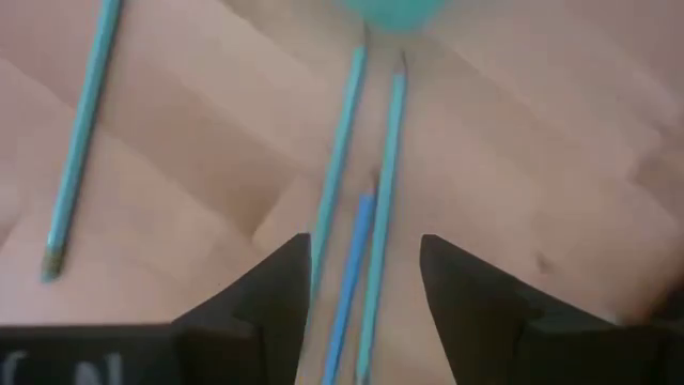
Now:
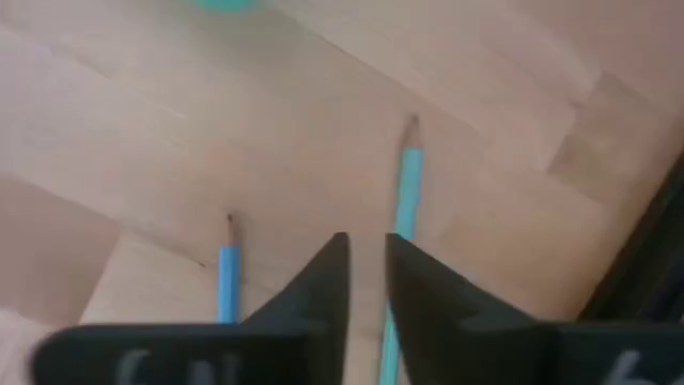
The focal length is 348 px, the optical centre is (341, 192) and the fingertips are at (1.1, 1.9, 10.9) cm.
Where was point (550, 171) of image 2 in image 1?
[628, 179]
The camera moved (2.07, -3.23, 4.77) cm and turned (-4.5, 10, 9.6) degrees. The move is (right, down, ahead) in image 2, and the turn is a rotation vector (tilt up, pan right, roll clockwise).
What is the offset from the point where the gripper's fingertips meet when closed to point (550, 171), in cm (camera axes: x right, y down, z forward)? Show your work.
In image 1: (628, 179)
Lens distortion: small
With the camera's turn undone = (628, 179) rotated by (4.5, -10, -9.6) degrees = (533, 116)
Shift in y = 116 - 171 = -55 px
Pixels from centre = 116 - 192 = -76 px
Depth = (focal length * move down - pixels from centre * move ahead) / shift = (348 * (-3.23) - (-76) * 4.77) / (-55) = (-1124.04 - (-362.52)) / (-55) = -761.52 / (-55) = 13.8 cm
Right of the camera = (x - centre x) * depth / focal length = (550 - 341) * 13.8 / 348 = 8.3 cm
Down from the camera = (y - centre y) * depth / focal length = (171 - 192) * 13.8 / 348 = -0.8 cm
From the fingertips = (right, down, depth) - fingertips = (8.3, -0.8, 13.8) - (1.1, 1.9, 10.9) = (7.2, -2.7, 2.9) cm
Would the fingertips close on that exact spot? no
